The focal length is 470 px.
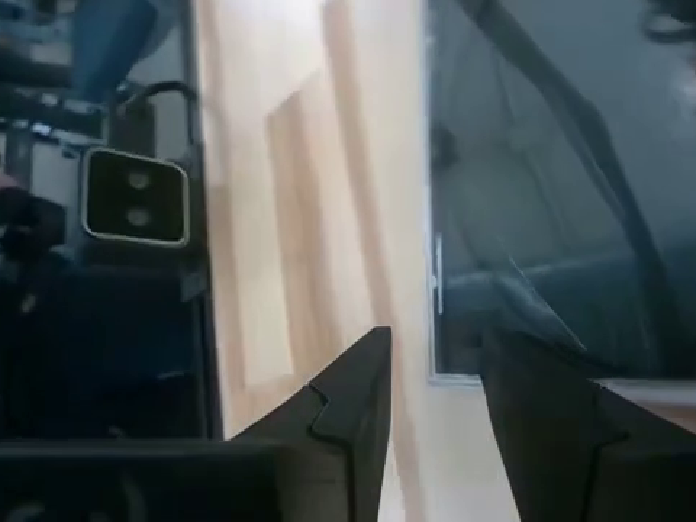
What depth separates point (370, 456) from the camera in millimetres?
74

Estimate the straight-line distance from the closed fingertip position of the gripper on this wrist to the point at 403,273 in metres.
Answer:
0.026

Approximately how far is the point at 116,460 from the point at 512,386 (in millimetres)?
67

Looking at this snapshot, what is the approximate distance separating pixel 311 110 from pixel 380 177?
4.4cm

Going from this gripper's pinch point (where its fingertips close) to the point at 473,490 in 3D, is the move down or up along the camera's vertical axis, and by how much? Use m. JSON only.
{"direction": "down", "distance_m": 0.037}

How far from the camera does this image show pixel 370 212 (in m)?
0.138

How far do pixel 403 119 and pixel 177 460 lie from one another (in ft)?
0.367

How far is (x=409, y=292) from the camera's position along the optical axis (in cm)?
12.5

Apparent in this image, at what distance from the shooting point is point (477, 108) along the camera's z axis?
0.111 metres

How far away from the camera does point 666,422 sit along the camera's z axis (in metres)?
0.059

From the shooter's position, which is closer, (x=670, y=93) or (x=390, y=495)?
(x=670, y=93)

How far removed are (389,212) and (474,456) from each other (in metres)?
0.067

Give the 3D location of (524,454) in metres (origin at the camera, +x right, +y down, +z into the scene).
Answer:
(0.031, 0.034, 0.079)

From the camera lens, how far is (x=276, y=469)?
36mm

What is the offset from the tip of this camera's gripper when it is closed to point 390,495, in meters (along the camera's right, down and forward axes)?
(-0.009, 0.046, 0.023)

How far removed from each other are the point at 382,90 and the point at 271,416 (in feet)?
0.337

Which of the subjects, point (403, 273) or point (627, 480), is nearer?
point (627, 480)

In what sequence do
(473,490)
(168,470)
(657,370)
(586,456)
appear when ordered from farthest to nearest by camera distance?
(473,490), (657,370), (586,456), (168,470)

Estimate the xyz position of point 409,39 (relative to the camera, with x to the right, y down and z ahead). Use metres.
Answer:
(0.017, -0.062, 0.130)

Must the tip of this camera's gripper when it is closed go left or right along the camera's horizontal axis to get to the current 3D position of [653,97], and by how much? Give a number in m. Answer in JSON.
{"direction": "right", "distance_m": 0.036}

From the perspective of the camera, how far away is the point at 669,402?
79mm

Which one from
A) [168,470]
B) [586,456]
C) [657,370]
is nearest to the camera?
[168,470]

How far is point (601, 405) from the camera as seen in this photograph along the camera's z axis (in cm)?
6.5

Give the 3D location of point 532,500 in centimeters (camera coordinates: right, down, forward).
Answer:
(3.1, 4.0, 7.6)

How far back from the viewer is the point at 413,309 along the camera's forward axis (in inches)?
4.86

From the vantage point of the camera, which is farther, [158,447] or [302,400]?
[302,400]
